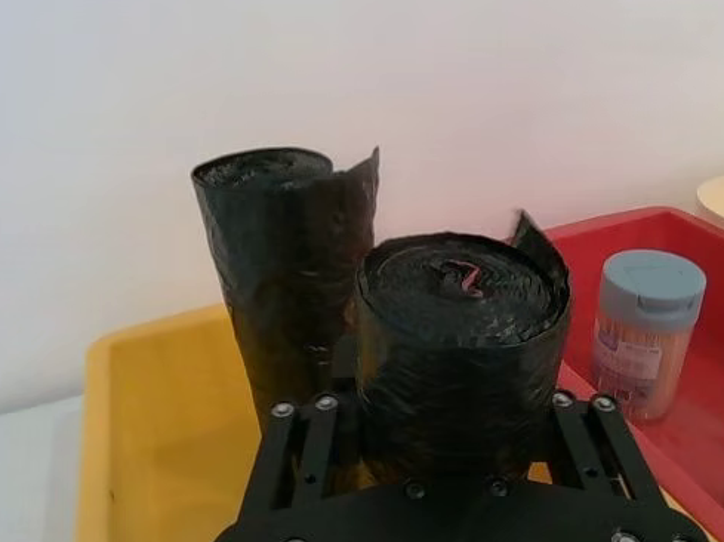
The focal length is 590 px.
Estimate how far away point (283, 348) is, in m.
0.213
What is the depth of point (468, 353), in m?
0.110
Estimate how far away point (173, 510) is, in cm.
27.9
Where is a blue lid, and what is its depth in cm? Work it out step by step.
Pixel: (652, 288)
Opposite edges: (601, 280), (703, 300)
Size in pixels = √((703 − 601)² + (300 − 280)²) = 104 px
Physical size ≈ 4.9 cm
Distance from the camera = focal length × physical size / size in pixels = 590 × 4.9 / 104 = 27.8 cm
